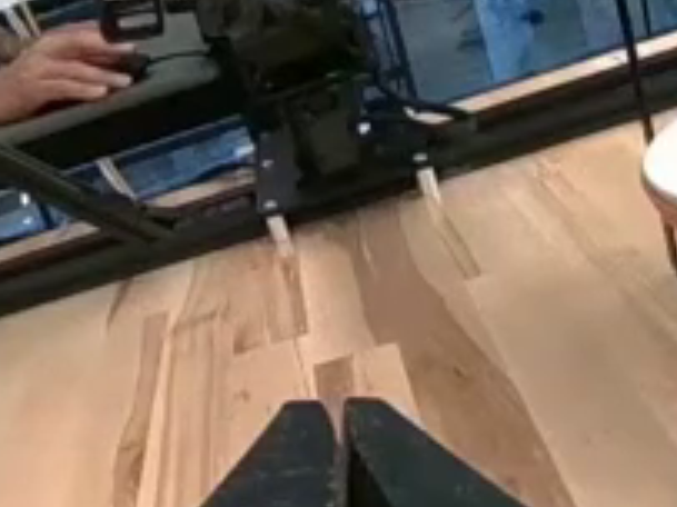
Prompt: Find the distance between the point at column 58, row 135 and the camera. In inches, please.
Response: 42.9 inches

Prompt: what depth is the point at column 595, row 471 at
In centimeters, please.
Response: 41.2 centimeters

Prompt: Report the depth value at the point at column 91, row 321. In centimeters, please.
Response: 70.5 centimeters

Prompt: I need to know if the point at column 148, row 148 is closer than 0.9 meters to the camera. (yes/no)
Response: no

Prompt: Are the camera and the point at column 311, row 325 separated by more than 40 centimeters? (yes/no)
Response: yes

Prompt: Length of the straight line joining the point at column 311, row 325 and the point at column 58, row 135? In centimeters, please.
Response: 57.8 centimeters

